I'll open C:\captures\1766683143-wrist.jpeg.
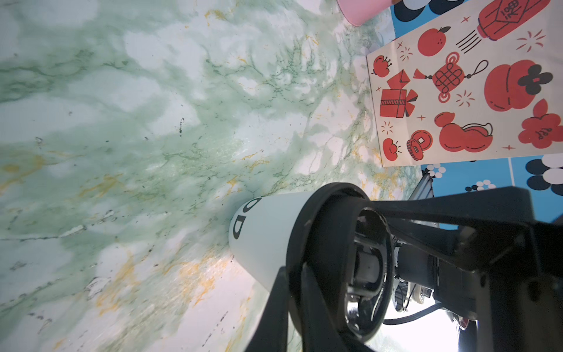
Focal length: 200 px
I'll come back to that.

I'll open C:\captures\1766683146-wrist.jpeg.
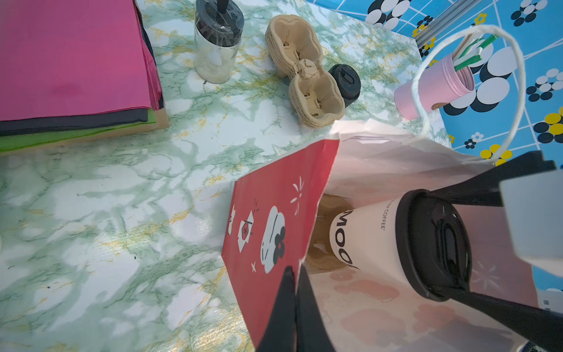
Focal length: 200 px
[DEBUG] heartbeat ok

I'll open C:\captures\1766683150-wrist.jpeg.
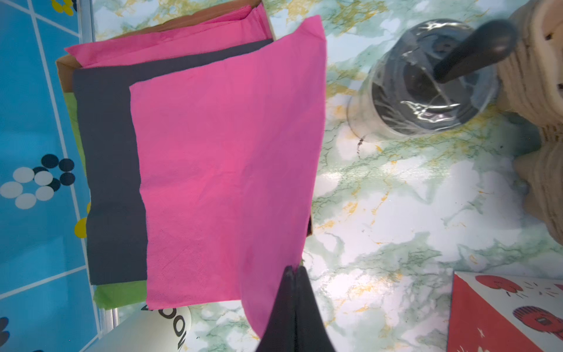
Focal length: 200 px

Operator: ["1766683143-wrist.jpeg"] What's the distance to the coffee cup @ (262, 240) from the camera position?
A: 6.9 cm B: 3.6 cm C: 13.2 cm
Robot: C
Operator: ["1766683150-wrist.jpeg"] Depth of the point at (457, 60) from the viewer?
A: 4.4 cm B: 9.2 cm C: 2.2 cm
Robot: B
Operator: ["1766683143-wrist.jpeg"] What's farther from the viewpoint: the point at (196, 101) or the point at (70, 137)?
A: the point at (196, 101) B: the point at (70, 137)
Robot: A
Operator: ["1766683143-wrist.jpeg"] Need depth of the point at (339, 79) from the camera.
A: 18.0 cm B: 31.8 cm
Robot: B
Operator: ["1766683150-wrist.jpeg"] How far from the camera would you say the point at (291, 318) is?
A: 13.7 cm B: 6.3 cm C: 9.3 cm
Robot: B
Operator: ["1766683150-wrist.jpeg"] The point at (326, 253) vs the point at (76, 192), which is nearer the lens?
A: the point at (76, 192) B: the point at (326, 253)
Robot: B
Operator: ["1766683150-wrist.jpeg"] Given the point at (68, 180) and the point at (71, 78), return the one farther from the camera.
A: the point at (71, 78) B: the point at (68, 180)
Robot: B
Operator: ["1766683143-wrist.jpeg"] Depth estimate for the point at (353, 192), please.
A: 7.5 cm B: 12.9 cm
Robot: B
